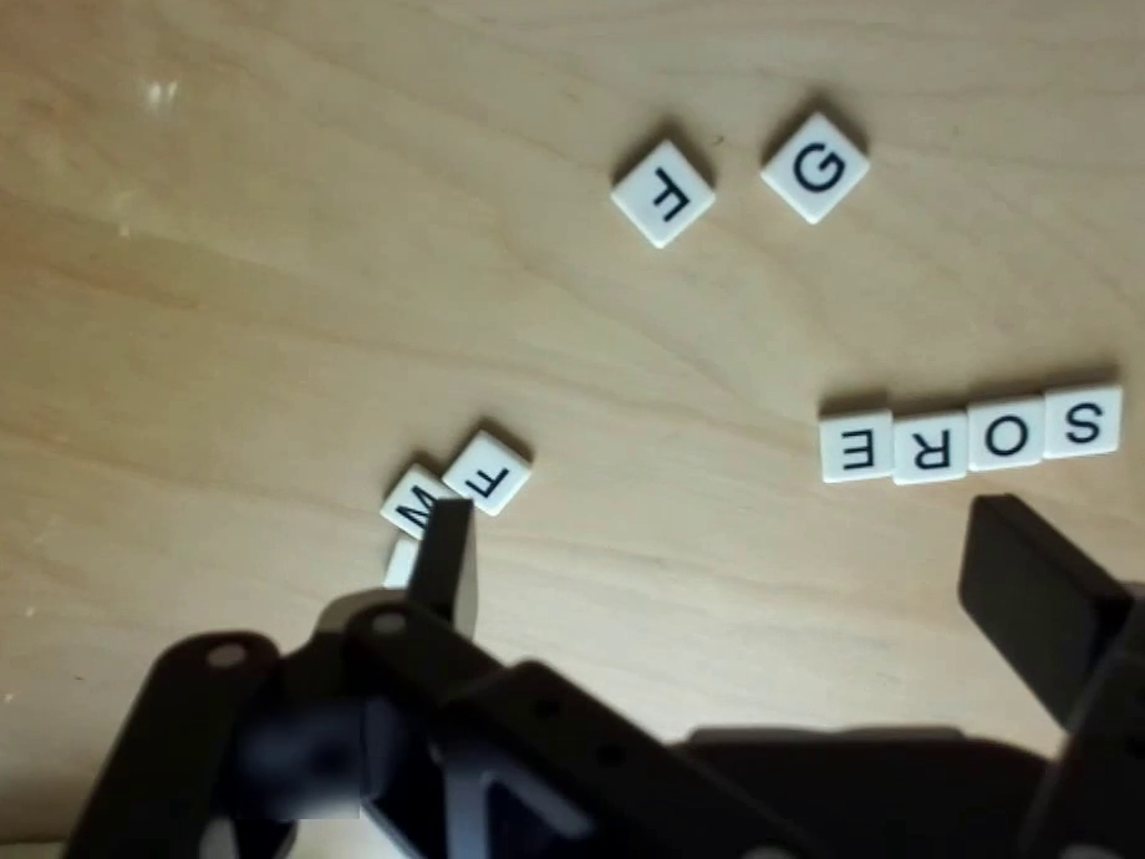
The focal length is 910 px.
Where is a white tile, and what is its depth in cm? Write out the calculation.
Position in the image: (815, 169)
Opposite edges: (787, 140), (845, 197)
Apparent size = √((845 - 787)² + (197 - 140)²) = 81 px
Actual size ≈ 1.9 cm
Depth = focal length × actual size / apparent size = 910 × 1.9 / 81 = 21.3 cm
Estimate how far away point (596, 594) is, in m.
0.27
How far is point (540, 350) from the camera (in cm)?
24.1
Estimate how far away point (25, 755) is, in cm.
31.3
